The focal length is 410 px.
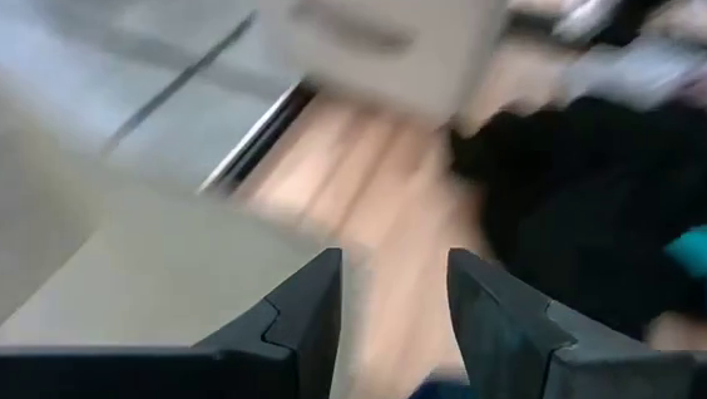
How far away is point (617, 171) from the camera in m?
0.379

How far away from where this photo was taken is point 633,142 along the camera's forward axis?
14.96 inches

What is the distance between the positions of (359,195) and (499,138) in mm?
165

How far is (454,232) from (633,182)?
0.174 m

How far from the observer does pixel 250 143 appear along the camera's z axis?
51.1 cm

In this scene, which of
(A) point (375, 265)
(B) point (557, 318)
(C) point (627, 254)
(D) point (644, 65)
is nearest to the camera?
(B) point (557, 318)

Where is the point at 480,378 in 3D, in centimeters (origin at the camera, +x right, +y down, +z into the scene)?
(2.6, 3.7, 8.3)

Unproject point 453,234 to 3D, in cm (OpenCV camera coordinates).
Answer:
(10.6, 3.7, 43.1)

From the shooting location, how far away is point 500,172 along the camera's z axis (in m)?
0.410

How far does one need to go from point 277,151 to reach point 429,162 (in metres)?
0.192

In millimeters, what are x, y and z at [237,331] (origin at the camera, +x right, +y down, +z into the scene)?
(-18, 20, 63)

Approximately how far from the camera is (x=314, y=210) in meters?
0.464

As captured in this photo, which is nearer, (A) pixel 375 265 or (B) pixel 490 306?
(B) pixel 490 306

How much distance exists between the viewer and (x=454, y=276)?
3.83 inches

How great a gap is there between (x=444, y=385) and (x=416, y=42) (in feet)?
1.111

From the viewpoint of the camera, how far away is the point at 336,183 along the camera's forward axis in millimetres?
484

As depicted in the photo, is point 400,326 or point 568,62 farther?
point 568,62

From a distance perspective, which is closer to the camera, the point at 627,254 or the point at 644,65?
the point at 627,254

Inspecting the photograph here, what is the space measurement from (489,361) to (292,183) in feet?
1.395

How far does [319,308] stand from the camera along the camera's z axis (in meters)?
0.072

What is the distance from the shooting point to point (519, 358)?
0.068 m

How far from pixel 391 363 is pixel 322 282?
30.9 cm

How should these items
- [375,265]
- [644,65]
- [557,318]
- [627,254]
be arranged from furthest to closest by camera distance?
1. [644,65]
2. [375,265]
3. [627,254]
4. [557,318]
